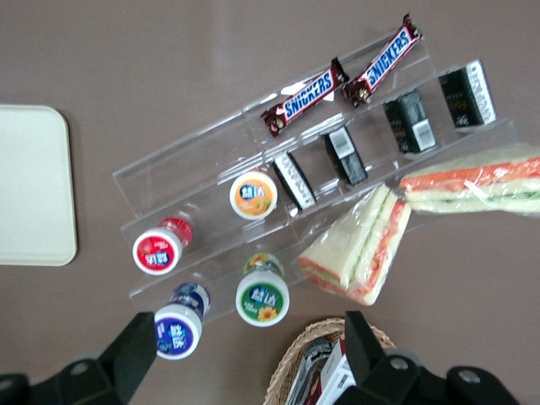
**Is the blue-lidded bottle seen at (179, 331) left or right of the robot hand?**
left

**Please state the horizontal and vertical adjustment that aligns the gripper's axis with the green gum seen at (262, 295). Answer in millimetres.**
2 mm to the left; 63 mm down

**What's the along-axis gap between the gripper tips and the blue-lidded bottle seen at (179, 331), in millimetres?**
170 mm

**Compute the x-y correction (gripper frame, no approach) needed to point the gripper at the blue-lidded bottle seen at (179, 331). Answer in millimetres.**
90 mm to the left; 103 mm down

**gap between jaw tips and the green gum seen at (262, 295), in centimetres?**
18.0 cm

